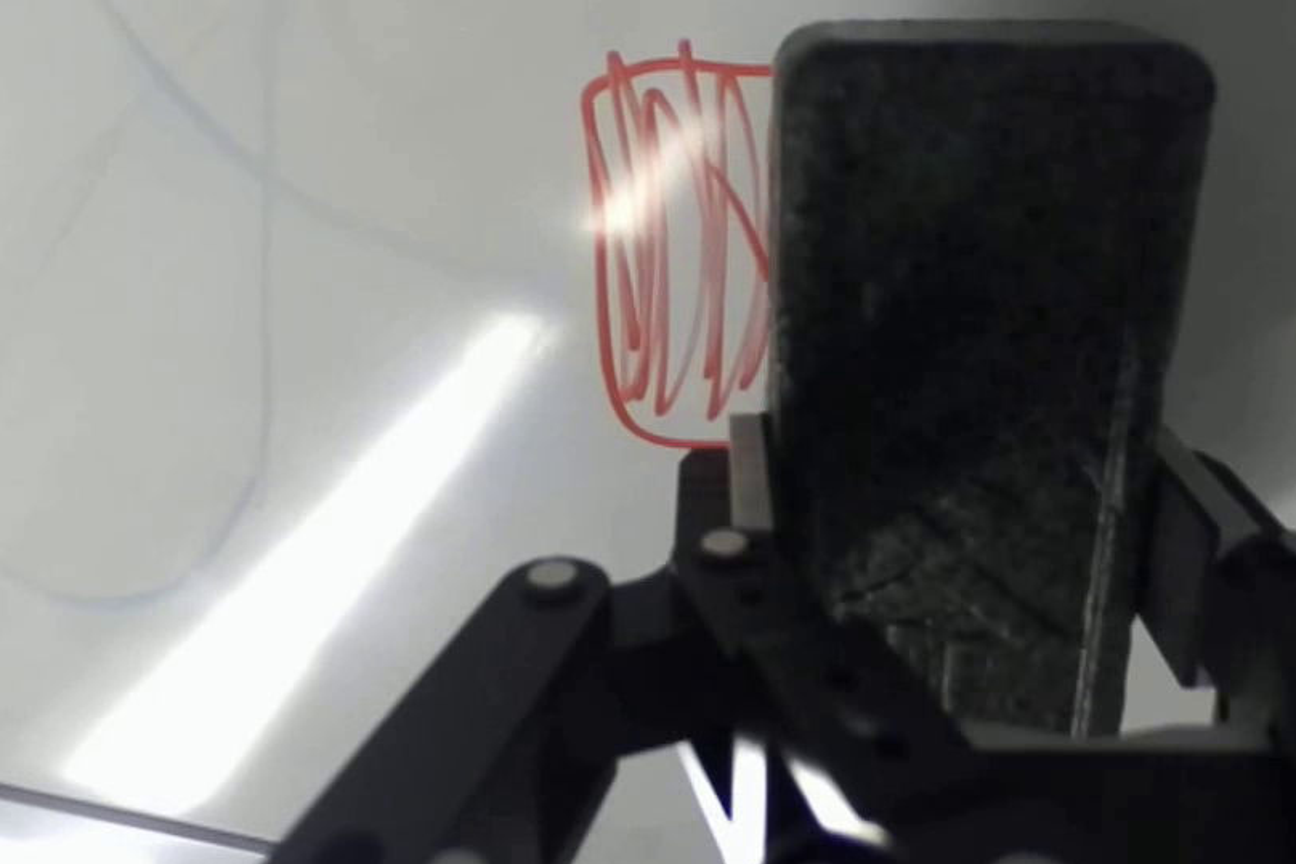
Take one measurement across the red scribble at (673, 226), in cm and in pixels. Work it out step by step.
Real size ≈ 7.8 cm
Edge pixels: (671, 448), (675, 53)
Size in pixels = √((675 − 671)² + (448 − 53)²) = 395 px
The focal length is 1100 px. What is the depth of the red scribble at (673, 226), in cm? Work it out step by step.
Depth = focal length × real size ÷ size in pixels = 1100 × 7.8 ÷ 395 = 21.7 cm
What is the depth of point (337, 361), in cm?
22.4
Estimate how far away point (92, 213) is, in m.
0.217
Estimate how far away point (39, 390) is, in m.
0.235
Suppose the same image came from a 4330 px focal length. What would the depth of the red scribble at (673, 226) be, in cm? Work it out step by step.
Depth = focal length × real size ÷ size in pixels = 4330 × 7.8 ÷ 395 = 85.5 cm
